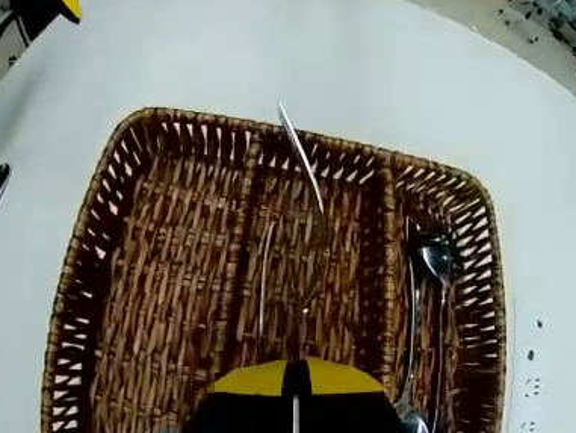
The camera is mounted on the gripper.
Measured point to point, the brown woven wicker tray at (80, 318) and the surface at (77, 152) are 14 centimeters apart.
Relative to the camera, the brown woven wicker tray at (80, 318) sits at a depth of 15 centimeters.
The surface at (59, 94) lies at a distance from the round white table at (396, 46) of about 38 centimeters.
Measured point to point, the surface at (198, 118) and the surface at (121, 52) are 18 centimeters apart.
